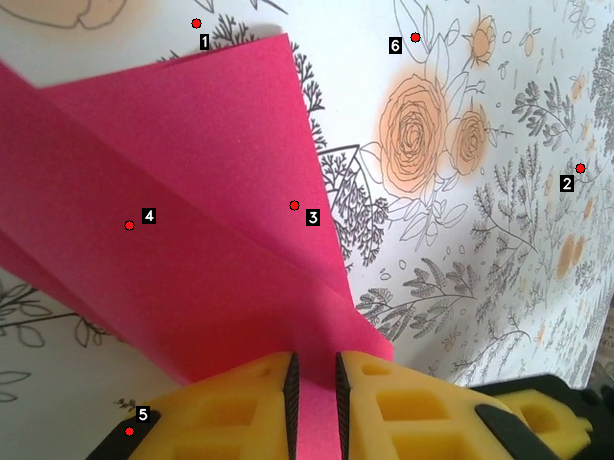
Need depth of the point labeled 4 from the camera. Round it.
About 7 centimetres from the camera.
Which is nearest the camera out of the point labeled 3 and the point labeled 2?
The point labeled 3 sits closer.
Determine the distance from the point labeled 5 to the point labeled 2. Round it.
Around 34 centimetres, point to point.
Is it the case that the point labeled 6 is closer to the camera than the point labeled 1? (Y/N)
N
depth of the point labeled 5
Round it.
6 centimetres.
